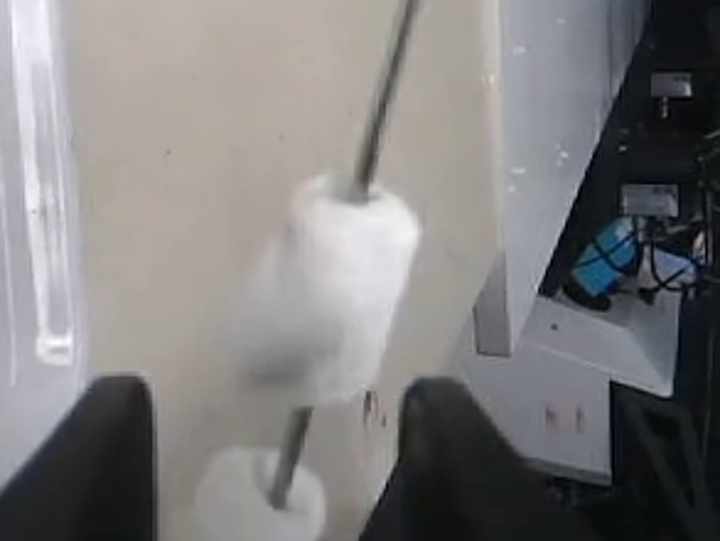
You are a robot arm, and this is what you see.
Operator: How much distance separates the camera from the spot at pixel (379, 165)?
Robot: 55.9 centimetres
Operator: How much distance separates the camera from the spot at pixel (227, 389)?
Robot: 39.9 centimetres
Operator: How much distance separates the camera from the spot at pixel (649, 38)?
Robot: 188.8 centimetres
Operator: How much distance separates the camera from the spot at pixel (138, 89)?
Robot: 33.2 centimetres
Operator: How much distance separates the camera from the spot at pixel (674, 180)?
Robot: 152.1 centimetres
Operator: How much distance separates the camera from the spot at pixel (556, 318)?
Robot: 175.3 centimetres
